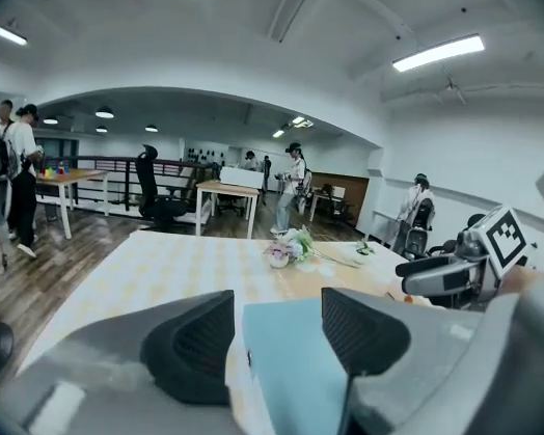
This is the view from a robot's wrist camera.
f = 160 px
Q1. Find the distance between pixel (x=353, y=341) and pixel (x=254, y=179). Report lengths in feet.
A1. 7.6 feet

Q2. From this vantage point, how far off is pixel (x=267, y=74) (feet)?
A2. 6.3 feet

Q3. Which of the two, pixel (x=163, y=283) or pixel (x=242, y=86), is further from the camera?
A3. pixel (x=242, y=86)

